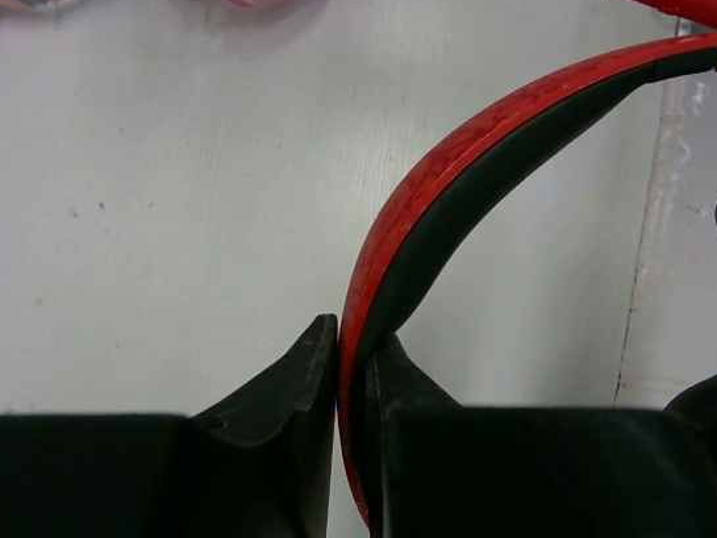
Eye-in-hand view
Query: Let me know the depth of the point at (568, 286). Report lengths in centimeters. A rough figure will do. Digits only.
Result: 45
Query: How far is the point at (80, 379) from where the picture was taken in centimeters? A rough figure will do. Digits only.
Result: 48
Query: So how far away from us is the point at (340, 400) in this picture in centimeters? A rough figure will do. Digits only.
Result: 12
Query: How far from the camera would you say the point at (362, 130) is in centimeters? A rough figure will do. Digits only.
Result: 46
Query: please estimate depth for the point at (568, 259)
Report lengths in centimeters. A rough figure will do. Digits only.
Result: 45
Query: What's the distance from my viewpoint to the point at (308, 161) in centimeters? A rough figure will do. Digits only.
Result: 47
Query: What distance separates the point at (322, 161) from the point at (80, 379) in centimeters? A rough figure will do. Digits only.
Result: 30
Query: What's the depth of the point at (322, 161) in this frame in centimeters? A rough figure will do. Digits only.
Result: 47
